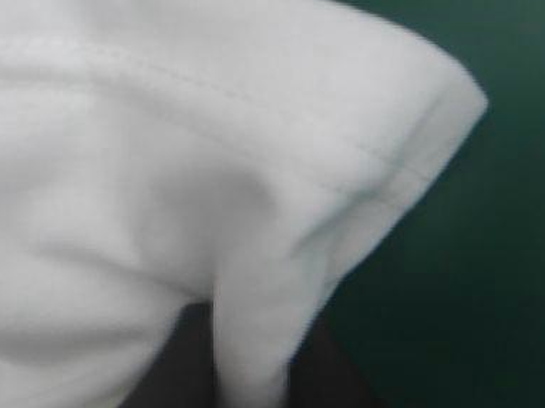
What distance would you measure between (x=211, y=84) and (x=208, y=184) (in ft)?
0.053

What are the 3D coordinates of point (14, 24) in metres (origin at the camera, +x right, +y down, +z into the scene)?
(-0.043, -0.030, 0.116)

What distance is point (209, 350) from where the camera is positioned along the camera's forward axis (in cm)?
10.1

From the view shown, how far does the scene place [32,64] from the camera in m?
0.116

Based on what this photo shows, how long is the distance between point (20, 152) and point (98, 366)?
40 mm

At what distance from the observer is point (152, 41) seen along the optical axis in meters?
0.114

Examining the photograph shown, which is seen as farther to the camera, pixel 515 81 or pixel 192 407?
pixel 515 81

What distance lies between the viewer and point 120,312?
12.1 centimetres

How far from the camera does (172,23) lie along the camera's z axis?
113mm

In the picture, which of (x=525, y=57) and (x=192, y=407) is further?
(x=525, y=57)

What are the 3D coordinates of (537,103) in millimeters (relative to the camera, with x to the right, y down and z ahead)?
(47, -18, 126)

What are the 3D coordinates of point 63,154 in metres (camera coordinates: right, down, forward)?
(-0.036, -0.009, 0.119)

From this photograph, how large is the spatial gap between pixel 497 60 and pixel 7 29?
0.281 ft

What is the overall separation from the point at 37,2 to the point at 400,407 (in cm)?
10.0

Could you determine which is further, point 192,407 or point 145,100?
point 145,100

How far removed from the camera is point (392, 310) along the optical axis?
137 millimetres

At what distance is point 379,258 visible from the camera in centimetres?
13.6

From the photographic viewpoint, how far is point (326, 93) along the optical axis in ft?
0.356

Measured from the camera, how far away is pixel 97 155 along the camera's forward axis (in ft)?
0.391

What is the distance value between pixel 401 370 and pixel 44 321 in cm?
6.7
